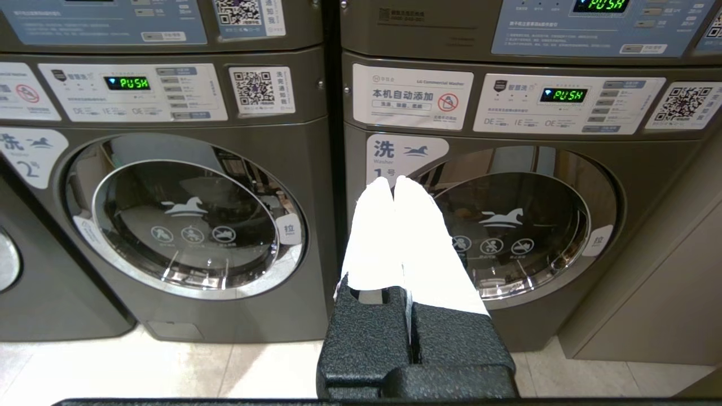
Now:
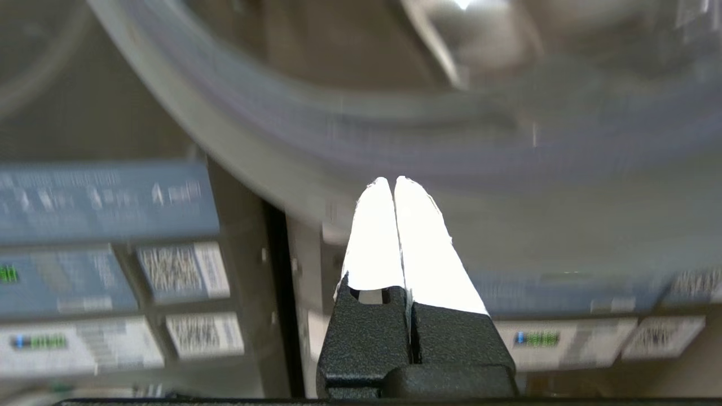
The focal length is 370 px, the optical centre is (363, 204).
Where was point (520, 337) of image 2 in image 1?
[547, 92]
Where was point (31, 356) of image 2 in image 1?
[122, 97]
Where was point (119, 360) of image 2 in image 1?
[191, 109]
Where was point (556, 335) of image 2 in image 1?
[583, 91]
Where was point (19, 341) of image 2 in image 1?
[111, 79]
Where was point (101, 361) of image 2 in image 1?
[176, 108]
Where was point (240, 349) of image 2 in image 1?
[291, 108]
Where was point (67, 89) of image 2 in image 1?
out of view
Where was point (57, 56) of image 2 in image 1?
out of view
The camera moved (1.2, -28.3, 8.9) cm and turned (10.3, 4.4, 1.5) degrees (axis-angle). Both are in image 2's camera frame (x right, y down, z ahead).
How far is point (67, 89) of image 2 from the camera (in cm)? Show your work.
Match in image 1: out of view, so can't triangulate
Depth by eye ≈ 33.9 cm
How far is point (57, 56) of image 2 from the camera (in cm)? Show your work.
Match in image 1: out of view, so can't triangulate
Depth by eye ≈ 32.5 cm
